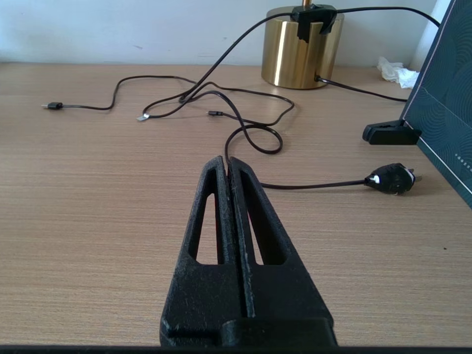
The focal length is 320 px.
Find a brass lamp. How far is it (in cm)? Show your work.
Location: (301, 46)
Edge pixels: (263, 47), (335, 53)
Size in pixels = √((335 − 263)² + (53 − 47)²) = 72 px
Physical size ≈ 12.0 cm
Depth = focal length × physical size ÷ size in pixels = 320 × 12.0 ÷ 72 = 53.3 cm
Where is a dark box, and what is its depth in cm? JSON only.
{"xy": [463, 123], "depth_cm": 34.4}
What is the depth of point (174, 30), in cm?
61.3
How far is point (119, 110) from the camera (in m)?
0.49
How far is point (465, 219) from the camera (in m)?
0.32
